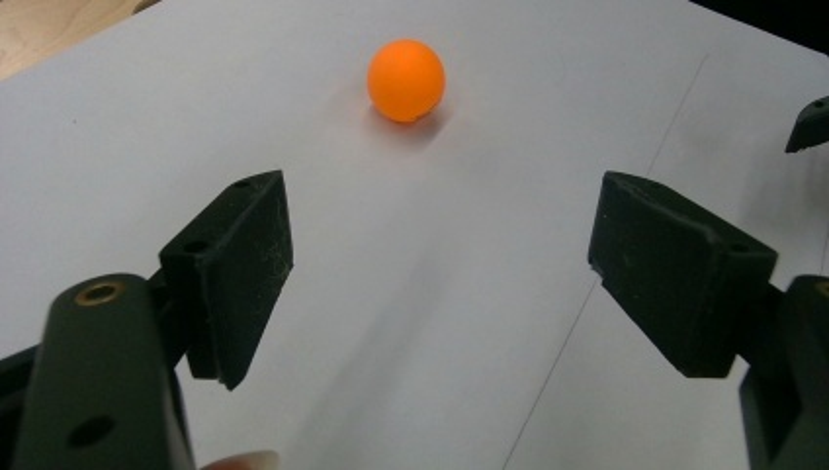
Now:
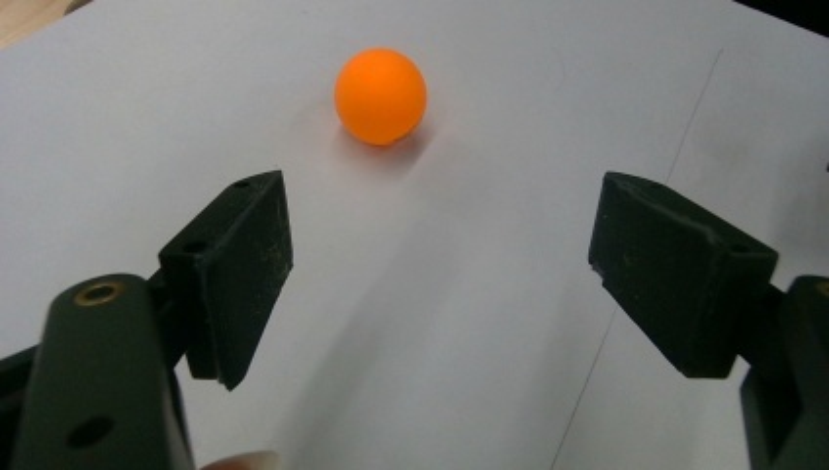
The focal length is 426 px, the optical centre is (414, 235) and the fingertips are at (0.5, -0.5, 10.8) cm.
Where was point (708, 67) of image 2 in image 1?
[694, 69]
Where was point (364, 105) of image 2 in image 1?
[391, 88]
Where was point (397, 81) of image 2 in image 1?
[420, 67]
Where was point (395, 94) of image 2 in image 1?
[418, 79]
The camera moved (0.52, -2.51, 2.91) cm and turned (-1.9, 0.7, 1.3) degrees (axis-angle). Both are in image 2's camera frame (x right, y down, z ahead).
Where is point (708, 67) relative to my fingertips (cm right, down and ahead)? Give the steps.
Match in image 1: (694, 69)
Lens distortion: small
Corrected for the turn = (694, 69) rotated by (1.9, -0.7, -1.3) degrees = (686, 48)
Shift in x = 686 - 708 = -22 px
Pixels from centre = 686 - 414 = 272 px
Depth = (focal length · move right - pixels from centre · move ahead) / shift = (426 · 0.52 - 272 · 2.91) / (-22) = (221.52 - 791.52) / (-22) = -570 / (-22) = 25.9 cm
Right of the camera ≈ 18.1 cm
Down from the camera ≈ -10.3 cm
Offset = (right, down, depth) - fingertips = (18.1, -10.3, 25.9) - (0.5, -0.5, 10.8) = (17.6, -9.8, 15.1) cm
Between the fingers? no
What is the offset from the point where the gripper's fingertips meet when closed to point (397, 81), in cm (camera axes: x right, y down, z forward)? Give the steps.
Match in image 1: (420, 67)
Lens distortion: small
Corrected for the turn = (420, 67) rotated by (1.9, -0.7, -1.3) degrees = (411, 50)
Shift in y = 50 - 81 = -31 px
Pixels from centre = 50 - 235 = -185 px
Depth = (focal length · move down - pixels from centre · move ahead) / shift = (426 · (-2.51) - (-185) · 2.91) / (-31) = (-1069.26 - (-538.35)) / (-31) = -530.91 / (-31) = 17.1 cm
Right of the camera = (x - centre x) · depth / focal length = (397 - 414) · 17.1 / 426 = -0.7 cm
Down from the camera = (y - centre y) · depth / focal length = (81 - 235) · 17.1 / 426 = -6.2 cm
Offset = (right, down, depth) - fingertips = (-0.7, -6.2, 17.1) - (0.5, -0.5, 10.8) = (-1.2, -5.7, 6.3) cm
Between the fingers? no
